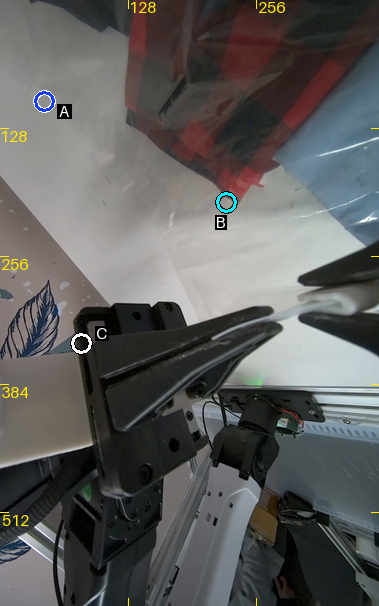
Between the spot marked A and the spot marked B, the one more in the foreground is the spot marked B.
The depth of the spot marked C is 12.4 centimetres.
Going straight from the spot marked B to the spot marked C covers 22.5 centimetres.
